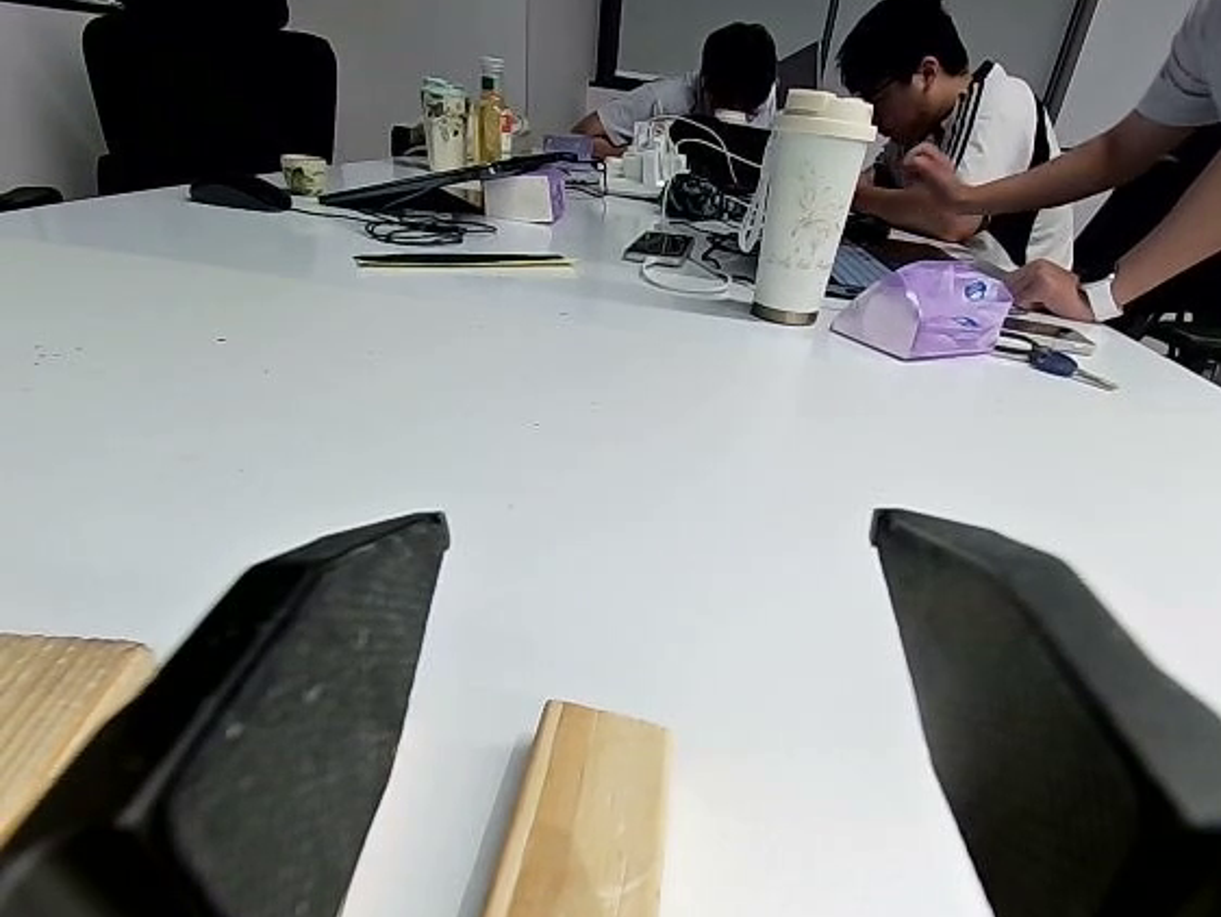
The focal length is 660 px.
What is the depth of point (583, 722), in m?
0.159
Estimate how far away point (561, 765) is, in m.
0.148
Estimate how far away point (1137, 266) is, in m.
0.811
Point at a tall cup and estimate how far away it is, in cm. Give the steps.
Position in the image: (809, 205)
Edges: (765, 194), (845, 219)
Apparent span = √((845 − 765)² + (219 − 194)²) = 84 px
Physical span ≈ 7.3 cm
Distance = focal length × physical span ÷ apparent span = 660 × 7.3 ÷ 84 = 57.4 cm
